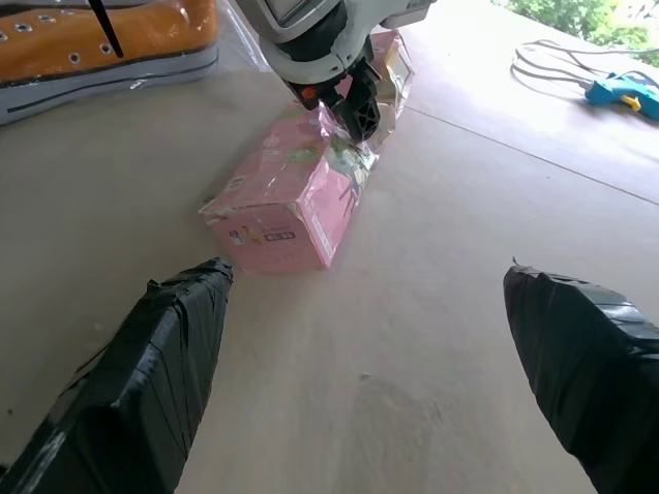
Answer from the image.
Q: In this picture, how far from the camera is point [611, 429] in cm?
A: 6.5
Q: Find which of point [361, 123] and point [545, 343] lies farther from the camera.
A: point [361, 123]
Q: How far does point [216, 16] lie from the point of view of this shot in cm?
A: 34.9
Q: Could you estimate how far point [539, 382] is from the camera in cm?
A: 8.6
